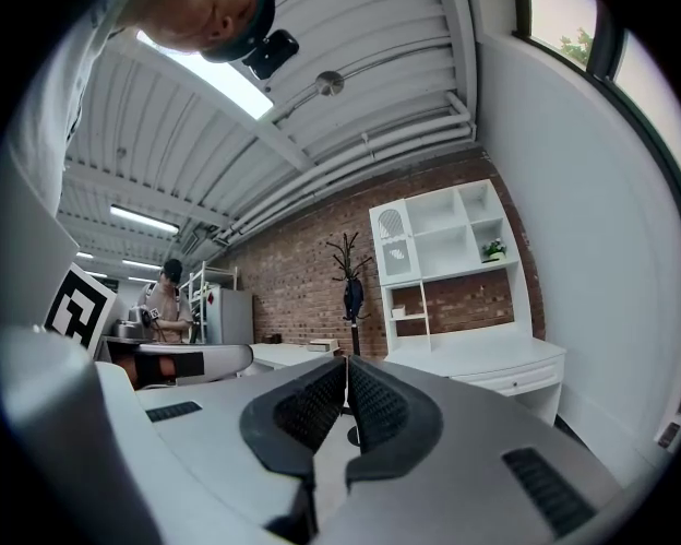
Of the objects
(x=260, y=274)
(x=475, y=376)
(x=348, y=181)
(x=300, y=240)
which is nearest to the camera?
(x=475, y=376)

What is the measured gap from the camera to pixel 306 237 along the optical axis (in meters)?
2.14

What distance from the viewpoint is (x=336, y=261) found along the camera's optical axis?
185.4 cm

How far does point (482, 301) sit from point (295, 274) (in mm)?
2075

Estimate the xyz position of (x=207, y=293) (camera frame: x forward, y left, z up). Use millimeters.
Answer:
(2114, 2002, -305)

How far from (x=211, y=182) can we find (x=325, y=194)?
1712 mm

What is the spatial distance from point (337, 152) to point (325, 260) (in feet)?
4.47

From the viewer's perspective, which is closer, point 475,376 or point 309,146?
point 475,376

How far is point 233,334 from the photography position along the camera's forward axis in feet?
6.68

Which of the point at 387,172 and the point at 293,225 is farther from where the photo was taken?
the point at 293,225

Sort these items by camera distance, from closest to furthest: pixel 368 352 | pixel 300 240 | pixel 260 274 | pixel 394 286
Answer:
pixel 394 286 → pixel 368 352 → pixel 300 240 → pixel 260 274

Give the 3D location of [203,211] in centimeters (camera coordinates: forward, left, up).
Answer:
(227.9, 233.8, 104.3)

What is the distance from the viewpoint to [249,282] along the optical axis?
2.67 meters

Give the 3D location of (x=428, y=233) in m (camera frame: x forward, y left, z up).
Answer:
(1.126, -0.655, 0.297)

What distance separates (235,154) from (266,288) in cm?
187.4

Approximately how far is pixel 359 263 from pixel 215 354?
1.63 m

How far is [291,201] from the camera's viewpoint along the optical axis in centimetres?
203.6

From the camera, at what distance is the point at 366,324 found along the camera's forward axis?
1.58 m

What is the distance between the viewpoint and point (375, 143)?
51.77 inches

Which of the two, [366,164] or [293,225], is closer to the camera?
[366,164]

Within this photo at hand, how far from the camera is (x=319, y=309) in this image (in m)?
1.88

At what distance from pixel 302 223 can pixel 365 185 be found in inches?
38.07

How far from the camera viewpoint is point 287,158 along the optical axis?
1.62 m
